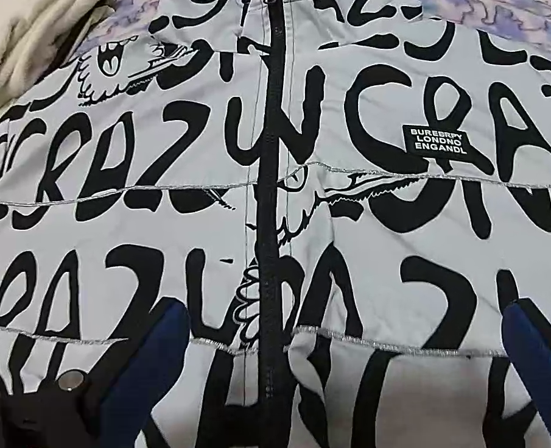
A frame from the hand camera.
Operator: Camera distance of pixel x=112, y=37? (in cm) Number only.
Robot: 38.1
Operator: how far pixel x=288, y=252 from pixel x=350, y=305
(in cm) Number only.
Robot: 4.9
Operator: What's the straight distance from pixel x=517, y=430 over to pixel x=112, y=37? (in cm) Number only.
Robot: 50.7
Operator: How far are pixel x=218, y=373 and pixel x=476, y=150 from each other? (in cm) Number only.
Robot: 20.2
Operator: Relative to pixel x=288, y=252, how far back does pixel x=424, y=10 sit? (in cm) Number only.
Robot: 10.4
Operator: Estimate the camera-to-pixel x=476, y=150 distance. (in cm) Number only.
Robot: 21.3
